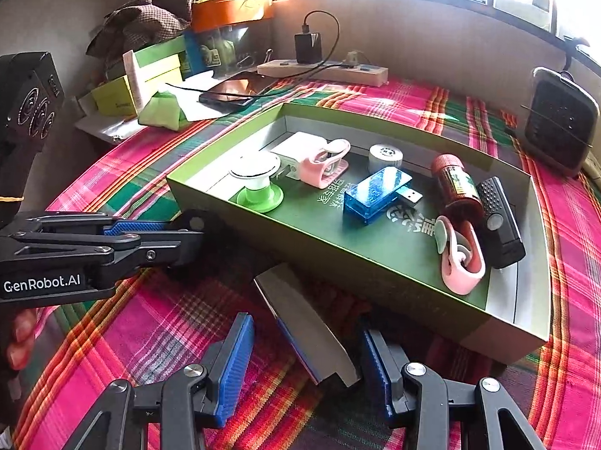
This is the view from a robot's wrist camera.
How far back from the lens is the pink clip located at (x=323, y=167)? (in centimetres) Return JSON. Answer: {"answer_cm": 17.5}
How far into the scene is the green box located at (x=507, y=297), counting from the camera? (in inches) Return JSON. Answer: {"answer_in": 4.8}
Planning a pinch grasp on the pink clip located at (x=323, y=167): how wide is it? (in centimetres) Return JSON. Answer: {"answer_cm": 2.6}
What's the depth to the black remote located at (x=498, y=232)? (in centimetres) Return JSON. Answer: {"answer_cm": 12.9}
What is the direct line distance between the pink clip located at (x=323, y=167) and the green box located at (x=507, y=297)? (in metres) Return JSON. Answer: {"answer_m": 0.151}
